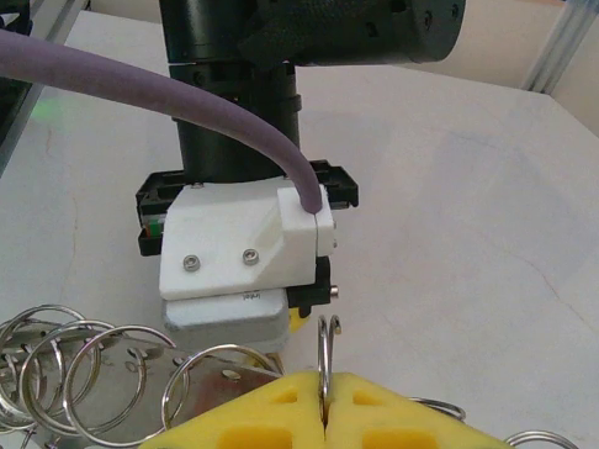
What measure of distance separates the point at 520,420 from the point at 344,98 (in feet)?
1.32

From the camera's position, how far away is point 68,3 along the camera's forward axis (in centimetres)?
59.2

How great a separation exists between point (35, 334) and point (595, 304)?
39.9 cm

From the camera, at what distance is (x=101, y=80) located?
82 millimetres

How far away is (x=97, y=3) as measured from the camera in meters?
0.64

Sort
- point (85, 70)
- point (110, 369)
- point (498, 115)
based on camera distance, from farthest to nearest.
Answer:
1. point (498, 115)
2. point (110, 369)
3. point (85, 70)

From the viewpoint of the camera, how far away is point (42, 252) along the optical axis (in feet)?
0.97

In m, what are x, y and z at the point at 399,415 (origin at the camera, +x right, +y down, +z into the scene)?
(0.015, 0.029, 0.073)

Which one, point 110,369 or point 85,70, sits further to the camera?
point 110,369

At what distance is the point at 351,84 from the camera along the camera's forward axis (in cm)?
60.8

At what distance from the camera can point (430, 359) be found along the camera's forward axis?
29.8 centimetres

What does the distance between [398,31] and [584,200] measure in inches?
18.20

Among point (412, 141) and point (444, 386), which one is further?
point (412, 141)

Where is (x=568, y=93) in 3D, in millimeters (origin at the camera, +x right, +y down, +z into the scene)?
(446, -217, 778)

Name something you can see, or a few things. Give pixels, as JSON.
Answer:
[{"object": "keyring", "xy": [325, 349]}]

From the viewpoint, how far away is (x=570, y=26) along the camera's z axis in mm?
759

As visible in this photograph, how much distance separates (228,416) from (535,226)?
443 millimetres

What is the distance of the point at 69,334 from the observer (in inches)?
5.20
